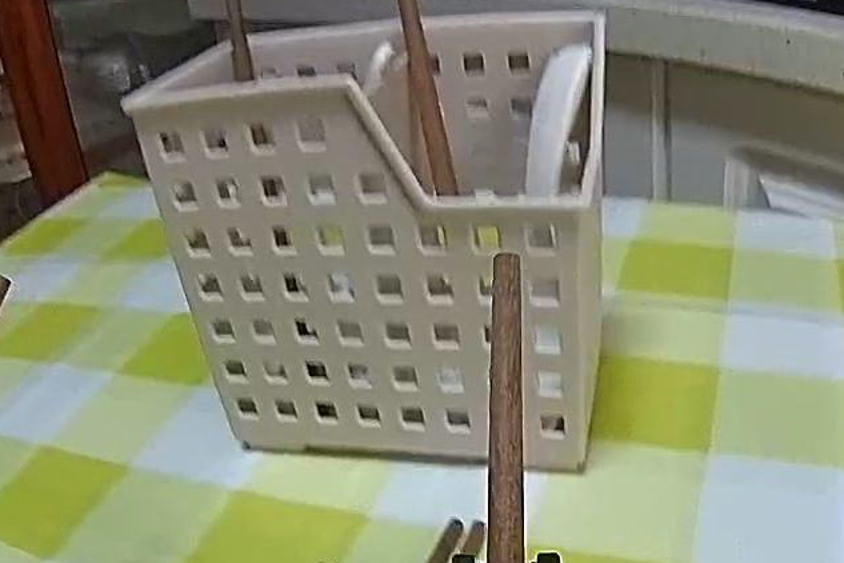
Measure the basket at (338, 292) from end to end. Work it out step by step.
Actual size ≈ 16.2 cm
Opposite edges: (359, 451), (365, 23)
Size in the image = √((365 − 359)² + (451 − 23)²) = 428 px
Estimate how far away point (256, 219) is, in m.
0.255
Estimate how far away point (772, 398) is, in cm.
32.7
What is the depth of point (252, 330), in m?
0.284
